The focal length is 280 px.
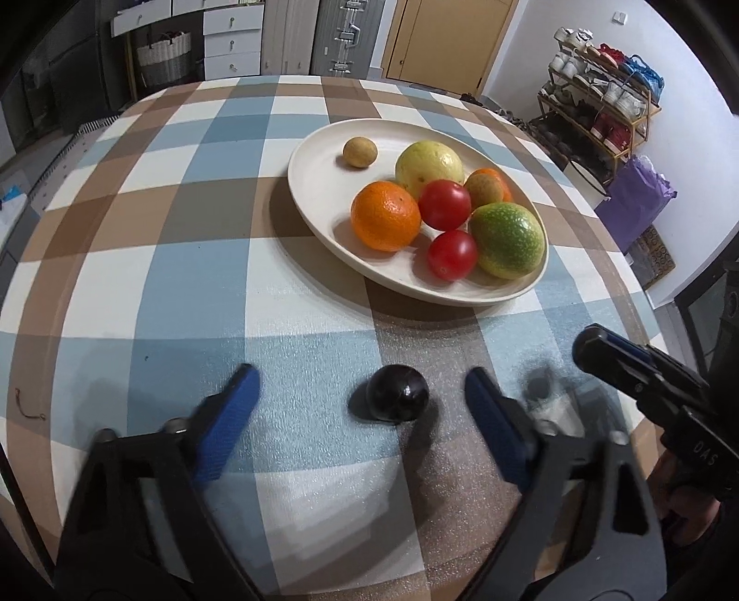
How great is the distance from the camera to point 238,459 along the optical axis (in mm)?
98

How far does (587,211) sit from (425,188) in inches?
13.11

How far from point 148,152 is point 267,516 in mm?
306

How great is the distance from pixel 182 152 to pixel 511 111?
7.962ft

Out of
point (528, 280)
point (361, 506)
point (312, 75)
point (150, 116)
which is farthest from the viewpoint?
point (312, 75)

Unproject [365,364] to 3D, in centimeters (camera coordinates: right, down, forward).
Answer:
(0.2, 3.6, 13.4)

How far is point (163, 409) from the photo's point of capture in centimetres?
10.0

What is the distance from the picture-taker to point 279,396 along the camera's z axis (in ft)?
0.386

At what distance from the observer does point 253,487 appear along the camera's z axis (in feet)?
0.303

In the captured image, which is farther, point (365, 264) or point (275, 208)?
point (275, 208)

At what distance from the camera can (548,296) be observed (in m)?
0.188

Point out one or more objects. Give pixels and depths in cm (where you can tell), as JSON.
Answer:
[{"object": "dark plum", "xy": [397, 400], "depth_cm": 10.8}, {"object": "green mango", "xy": [506, 241], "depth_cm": 14.5}, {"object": "purple bag", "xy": [640, 204]}, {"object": "shoe rack", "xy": [601, 107]}, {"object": "cream oval plate", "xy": [319, 185], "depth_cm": 18.6}]

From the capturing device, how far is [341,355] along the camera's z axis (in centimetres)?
13.4

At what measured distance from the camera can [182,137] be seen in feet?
0.707

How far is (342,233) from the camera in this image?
17.2 cm

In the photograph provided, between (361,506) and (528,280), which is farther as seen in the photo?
(528,280)

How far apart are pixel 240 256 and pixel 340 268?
0.192 ft

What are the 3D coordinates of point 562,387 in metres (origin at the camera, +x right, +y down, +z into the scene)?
(0.134, 0.065, 0.146)
